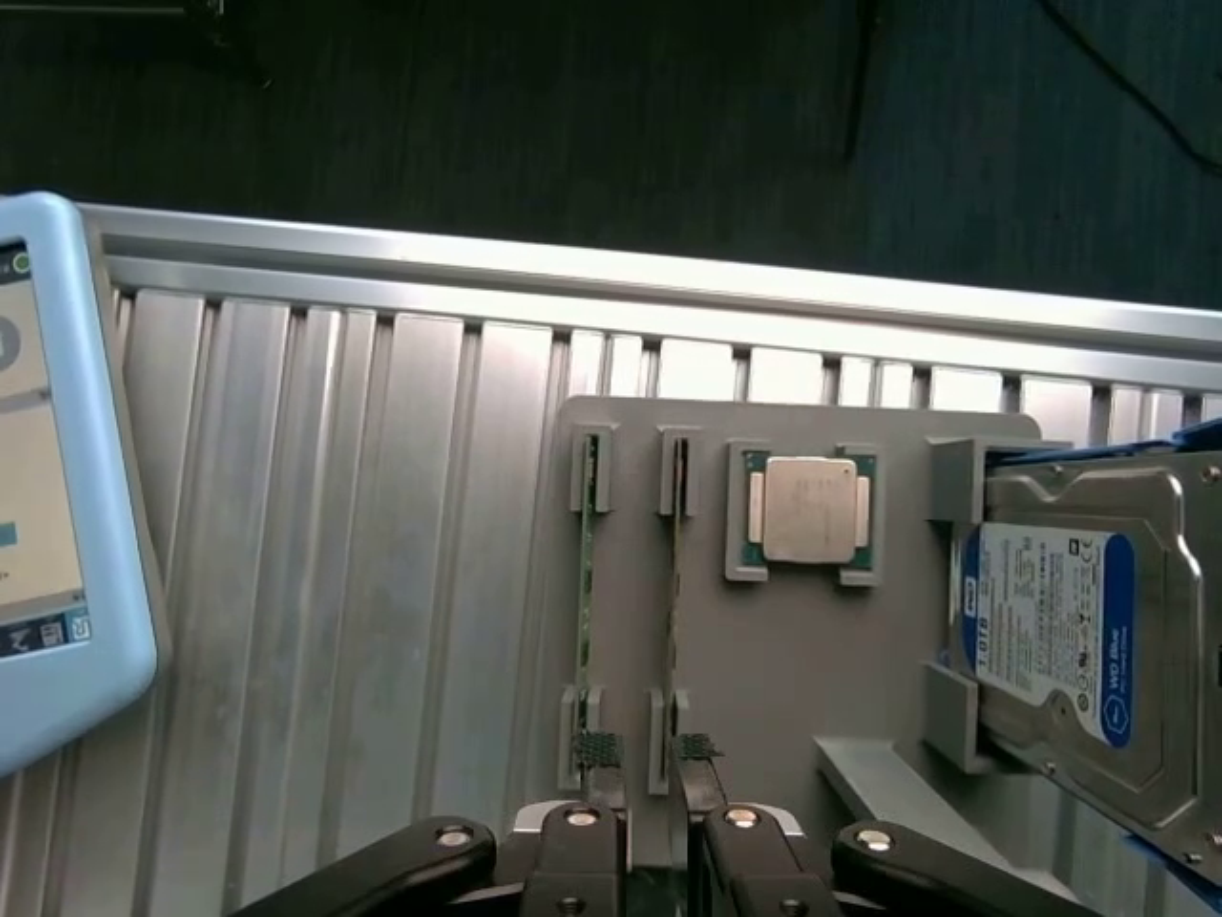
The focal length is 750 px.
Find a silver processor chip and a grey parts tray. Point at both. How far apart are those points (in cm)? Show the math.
Silver processor chip: pixel (808, 491), depth: about 30.8 cm
Grey parts tray: pixel (804, 654), depth: about 31.9 cm
Difference across the image: about 6.9 cm
Depth difference = 31.9 - 30.8 = 1.1 cm
Straight-line distance = sqrt(difference across the image^2 + depth difference^2) = sqrt(6.9^2 + 1.1^2) = 7.0 cm
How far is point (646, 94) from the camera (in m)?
1.22
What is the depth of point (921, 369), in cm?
33.4
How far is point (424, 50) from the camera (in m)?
1.22
